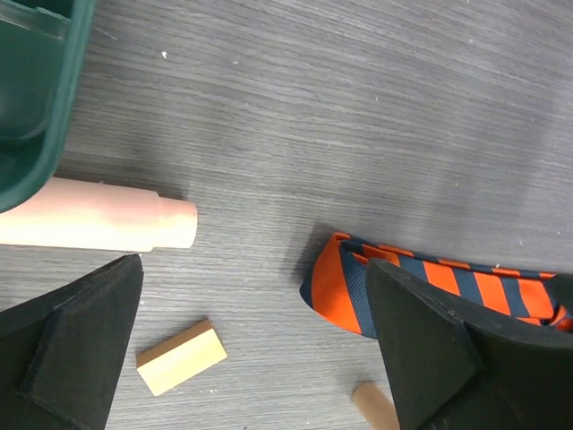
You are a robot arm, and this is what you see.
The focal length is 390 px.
Which edge should a side-to-side scan start from, left or right, if the orange-and-navy diagonally striped fabric necktie is meant to come ahead of the peach cylinder at (89, 215)?
=> right
To grab the orange-and-navy diagonally striped fabric necktie from the side while staying clear of the peach cylinder at (89, 215), approach from its right or left side, camera's view?
=> right
Measuring in pixels up from the bottom edge of the photo, is the orange-and-navy diagonally striped fabric necktie at a greater height than the wooden block at (175, 360)?
=> yes
If they were matching objects, which would take up fewer pixels in this wrist-camera shot, the peach cylinder at (89, 215) or the orange-and-navy diagonally striped fabric necktie?
=> the orange-and-navy diagonally striped fabric necktie
